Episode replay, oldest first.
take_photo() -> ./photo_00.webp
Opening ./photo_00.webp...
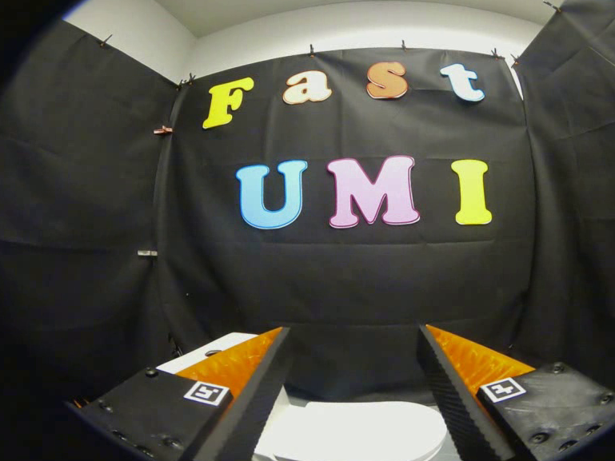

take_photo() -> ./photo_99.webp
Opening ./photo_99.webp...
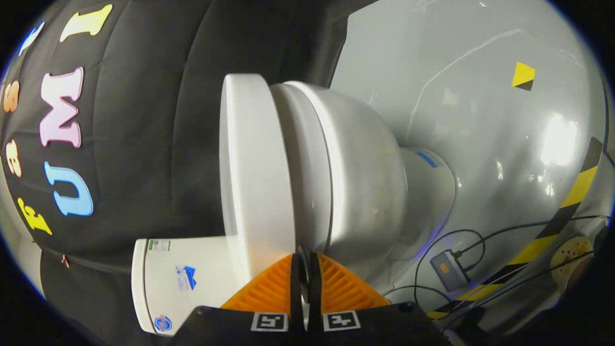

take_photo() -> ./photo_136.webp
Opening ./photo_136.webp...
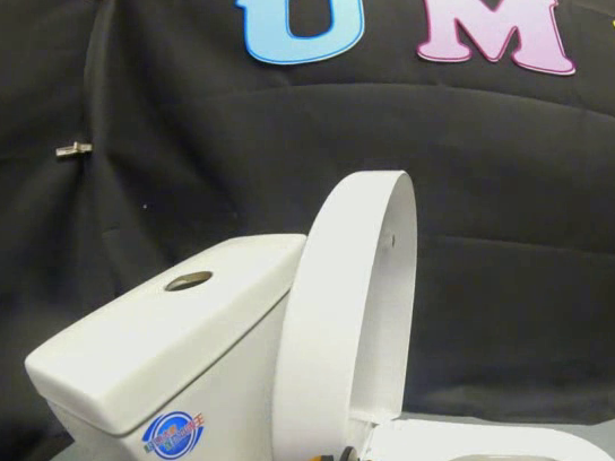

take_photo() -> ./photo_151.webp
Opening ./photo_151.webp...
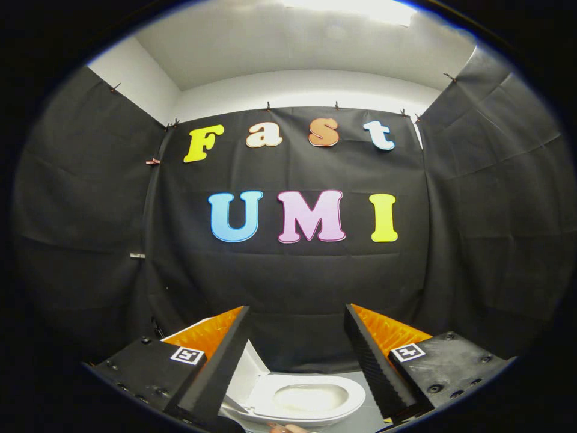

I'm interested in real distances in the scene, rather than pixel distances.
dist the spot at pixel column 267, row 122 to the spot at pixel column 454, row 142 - 137.3 centimeters.
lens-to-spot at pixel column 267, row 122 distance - 140.4 centimeters.
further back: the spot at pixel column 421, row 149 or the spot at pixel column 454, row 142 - The spot at pixel column 421, row 149.
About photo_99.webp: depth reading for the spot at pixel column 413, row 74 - 44.8 centimeters.
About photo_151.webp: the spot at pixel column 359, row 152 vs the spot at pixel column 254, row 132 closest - The spot at pixel column 359, row 152.
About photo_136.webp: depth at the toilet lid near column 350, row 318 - 13.3 centimeters.
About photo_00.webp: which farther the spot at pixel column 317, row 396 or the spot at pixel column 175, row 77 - The spot at pixel column 175, row 77.
